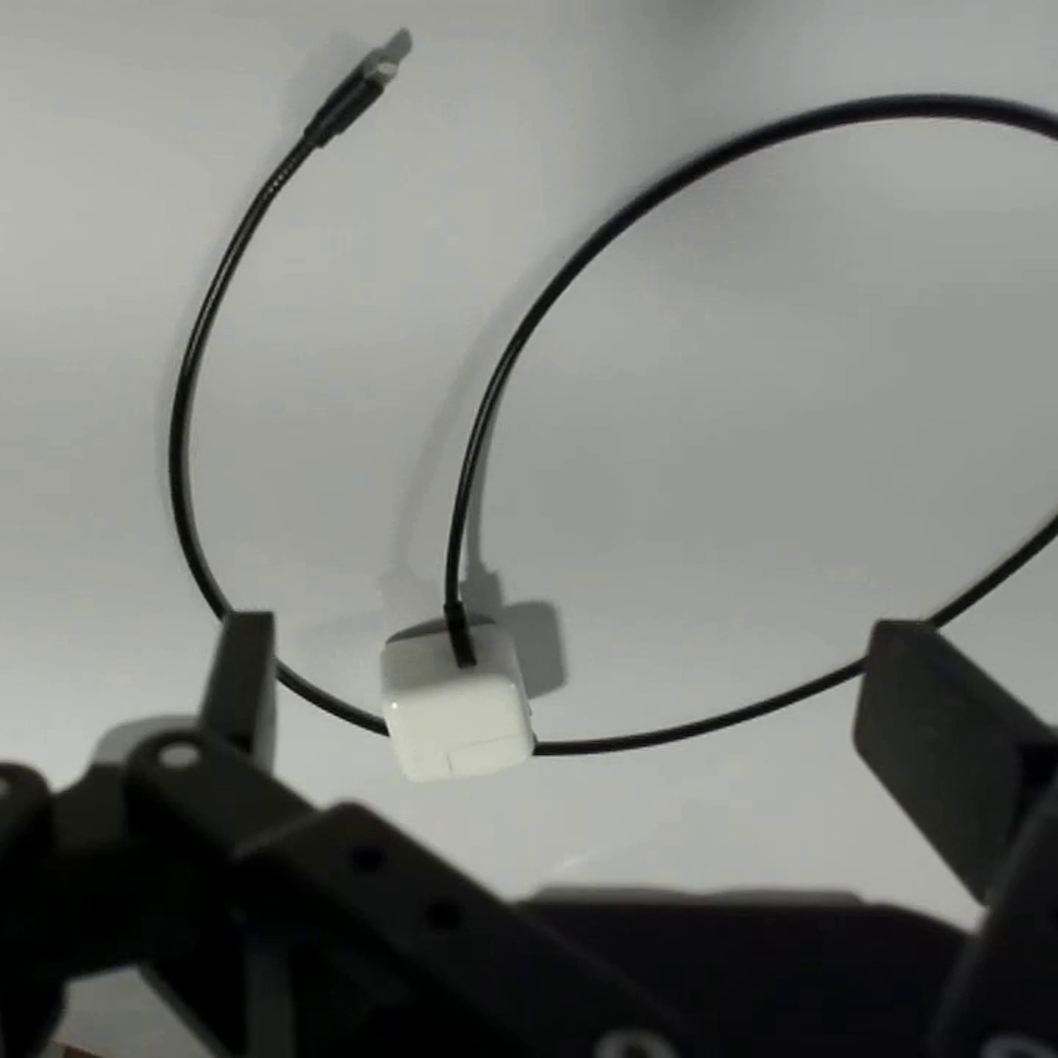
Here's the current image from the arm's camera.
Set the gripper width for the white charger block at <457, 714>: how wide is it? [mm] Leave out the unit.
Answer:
44
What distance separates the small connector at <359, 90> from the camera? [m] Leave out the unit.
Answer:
0.245
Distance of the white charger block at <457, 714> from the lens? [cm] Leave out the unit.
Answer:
34.3
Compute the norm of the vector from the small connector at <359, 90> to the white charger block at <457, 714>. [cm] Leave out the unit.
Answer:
18.9
